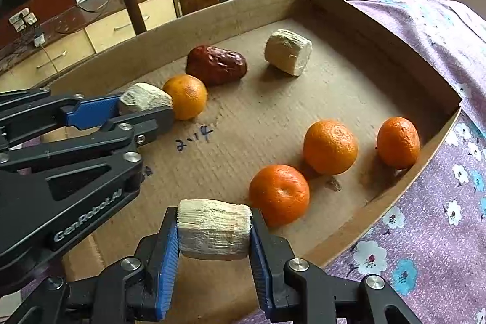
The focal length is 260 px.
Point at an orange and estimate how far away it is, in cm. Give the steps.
Position in the image: (278, 190)
Edges: (260, 170), (299, 217)
Size in the image = sqrt((299 - 260)^2 + (217 - 170)^2) = 61 px
Physical size ≈ 3.3 cm
Depth = focal length * physical size / size in the image = 260 * 3.3 / 61 = 14.1 cm
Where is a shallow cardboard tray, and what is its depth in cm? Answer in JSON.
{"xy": [362, 76], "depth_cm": 20.1}
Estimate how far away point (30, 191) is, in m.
0.068
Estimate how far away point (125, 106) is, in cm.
15.4
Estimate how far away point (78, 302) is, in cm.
6.1
